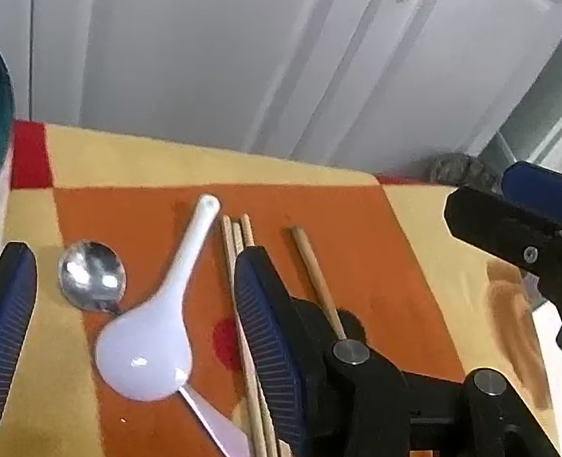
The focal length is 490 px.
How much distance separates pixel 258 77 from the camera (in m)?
0.695

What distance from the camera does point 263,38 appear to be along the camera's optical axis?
0.635 metres

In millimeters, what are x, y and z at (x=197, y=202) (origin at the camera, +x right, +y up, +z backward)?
(-56, 17, -326)

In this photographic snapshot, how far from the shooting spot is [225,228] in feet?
1.085

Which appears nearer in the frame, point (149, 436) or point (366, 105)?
point (149, 436)

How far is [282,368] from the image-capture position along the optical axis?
9.1 centimetres

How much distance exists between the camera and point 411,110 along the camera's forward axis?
0.840 m

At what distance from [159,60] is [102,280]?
1.474ft

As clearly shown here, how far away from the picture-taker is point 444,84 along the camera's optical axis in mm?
800

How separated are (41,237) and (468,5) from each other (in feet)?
2.218

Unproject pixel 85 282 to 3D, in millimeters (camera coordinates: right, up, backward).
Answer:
(-106, -32, -258)

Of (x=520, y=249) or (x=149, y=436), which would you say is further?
(x=149, y=436)

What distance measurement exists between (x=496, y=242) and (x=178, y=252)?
0.207 m

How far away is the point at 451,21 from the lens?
68.4cm

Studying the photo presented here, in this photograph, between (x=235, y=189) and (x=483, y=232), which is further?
(x=235, y=189)

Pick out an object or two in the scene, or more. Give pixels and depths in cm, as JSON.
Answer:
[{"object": "metal spoon", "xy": [92, 273], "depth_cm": 25.9}, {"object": "white ceramic spoon", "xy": [148, 347], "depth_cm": 26.1}]

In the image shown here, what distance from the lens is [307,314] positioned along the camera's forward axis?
0.101 meters

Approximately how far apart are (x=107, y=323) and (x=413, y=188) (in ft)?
0.955
